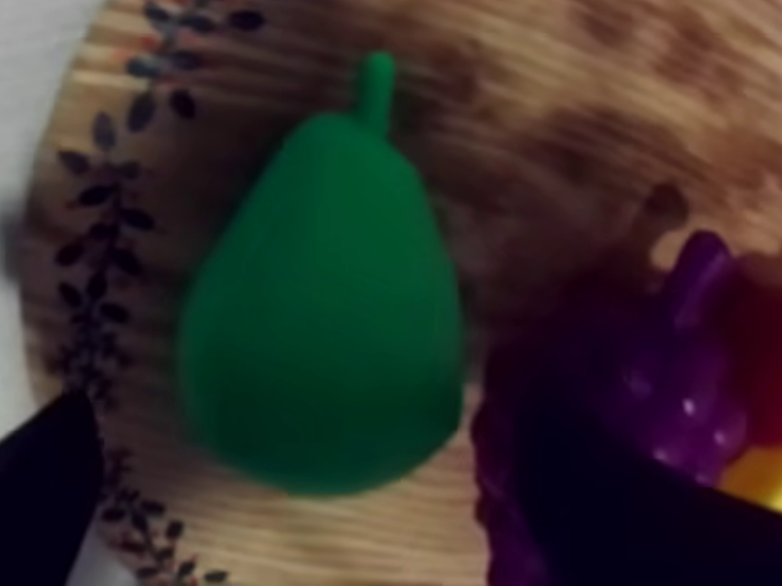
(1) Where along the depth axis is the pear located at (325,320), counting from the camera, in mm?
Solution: 125 millimeters
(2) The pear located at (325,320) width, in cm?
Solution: 6 centimeters
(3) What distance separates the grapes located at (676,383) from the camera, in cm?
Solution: 14 centimeters
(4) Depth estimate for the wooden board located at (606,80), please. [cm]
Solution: 16 centimeters
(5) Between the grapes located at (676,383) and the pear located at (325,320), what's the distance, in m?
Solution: 0.08 meters
